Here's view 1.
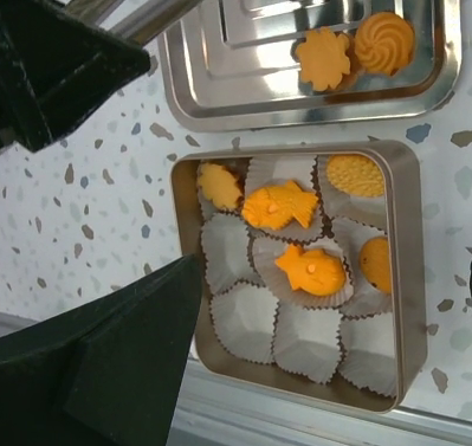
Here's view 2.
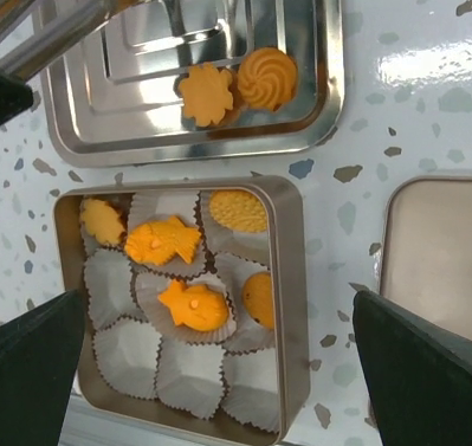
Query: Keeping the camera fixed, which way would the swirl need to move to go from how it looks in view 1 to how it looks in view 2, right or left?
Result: Left.
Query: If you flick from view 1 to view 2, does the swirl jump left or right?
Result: Left.
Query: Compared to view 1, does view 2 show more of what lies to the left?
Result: No.
